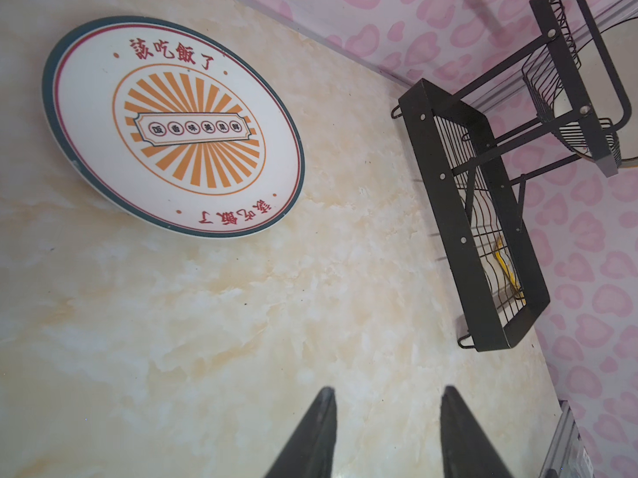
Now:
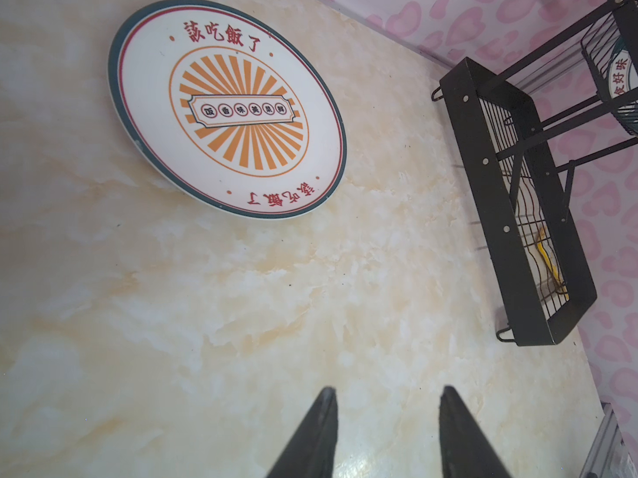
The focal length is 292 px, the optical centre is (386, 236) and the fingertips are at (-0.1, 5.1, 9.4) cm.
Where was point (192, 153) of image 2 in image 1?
[138, 172]
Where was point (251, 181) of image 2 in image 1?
[203, 200]
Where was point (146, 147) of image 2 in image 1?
[84, 167]
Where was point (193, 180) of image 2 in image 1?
[138, 200]
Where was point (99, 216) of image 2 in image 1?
[29, 241]
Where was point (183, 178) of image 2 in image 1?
[127, 198]
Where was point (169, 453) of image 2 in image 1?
out of view
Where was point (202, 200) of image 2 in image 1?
[148, 221]
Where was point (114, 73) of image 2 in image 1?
[49, 89]
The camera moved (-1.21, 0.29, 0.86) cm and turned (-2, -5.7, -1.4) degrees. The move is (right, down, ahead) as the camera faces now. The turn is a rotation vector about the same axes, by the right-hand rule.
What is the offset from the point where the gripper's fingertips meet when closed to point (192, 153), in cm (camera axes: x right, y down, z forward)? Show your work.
Same point in image 1: (138, 172)
Lens distortion: small
Without the rotation = (138, 172) rotated by (2, 5.7, 1.4) degrees = (184, 161)
Shift in x = 184 - 192 = -8 px, too small to triangulate
Depth by eye ~ 22.0 cm
Right of the camera ~ -14.6 cm
Down from the camera ~ -5.9 cm
Offset = (right, down, depth) - fingertips = (-14.6, -5.9, 22.0) - (-0.1, 5.1, 9.4) = (-14.5, -11.0, 12.6) cm
Between the fingers? no
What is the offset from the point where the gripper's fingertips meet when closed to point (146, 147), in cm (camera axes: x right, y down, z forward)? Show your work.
Same point in image 1: (84, 167)
Lens distortion: small
Without the rotation = (84, 167) rotated by (2, 5.7, 1.4) degrees = (138, 156)
Shift in y = 156 - 147 = 9 px, too small to triangulate
Depth by eye ~ 18.9 cm
Right of the camera ~ -15.6 cm
Down from the camera ~ -5.4 cm
Offset = (right, down, depth) - fingertips = (-15.6, -5.4, 18.9) - (-0.1, 5.1, 9.4) = (-15.5, -10.5, 9.5) cm
Between the fingers? no
